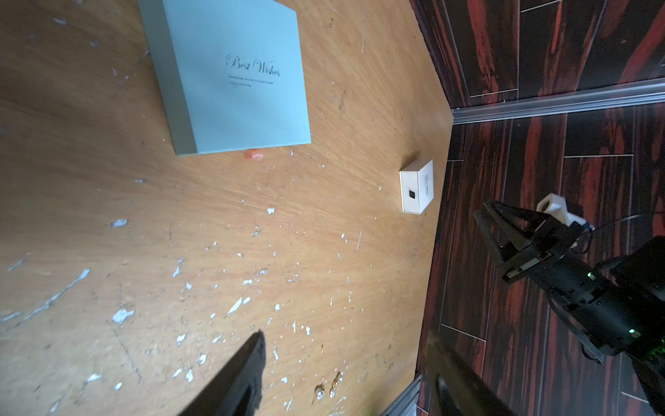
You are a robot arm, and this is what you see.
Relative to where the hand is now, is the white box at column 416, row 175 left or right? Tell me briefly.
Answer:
Right for the white box at column 416, row 175.
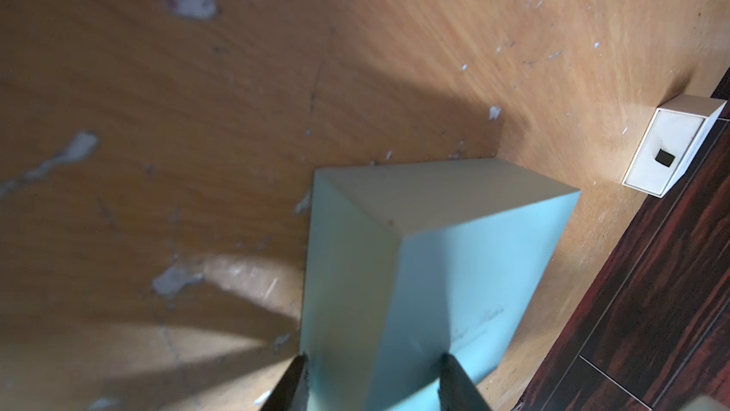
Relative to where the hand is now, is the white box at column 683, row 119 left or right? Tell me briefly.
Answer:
Right for the white box at column 683, row 119.
